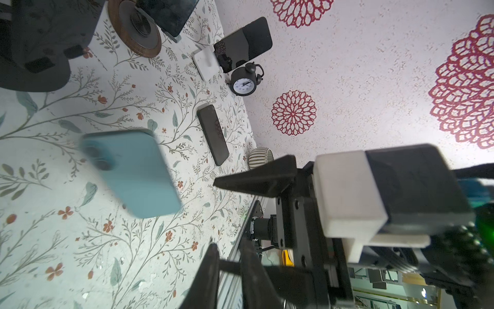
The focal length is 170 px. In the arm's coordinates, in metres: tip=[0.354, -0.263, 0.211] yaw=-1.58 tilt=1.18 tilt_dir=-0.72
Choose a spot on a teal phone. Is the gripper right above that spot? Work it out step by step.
Teal phone: at (124, 153)
Going straight down, the gripper lands at: (76, 232)
Gap right in the image ≈ -0.003 m
Gap up in the image ≈ 0.074 m
Image right, in the arm's axes = (cos(yaw), sin(yaw)) = (cos(-1.58), sin(-1.58)) = (-0.009, -1.000)
Image up, in the arm's axes = (-sin(yaw), cos(yaw)) = (1.000, -0.009)
Move = gap right × image right + gap up × image up = -0.003 × (-0.009, -1.000) + 0.074 × (1.000, -0.009) = (0.074, 0.002) m
Goal = tip + move = (0.354, -0.263) + (0.074, 0.002) = (0.428, -0.261) m
Distance to move = √(0.074² + 0.002²) = 0.074 m
Lined up (within 0.02 m)? 0.074 ≥ 0.02, so no
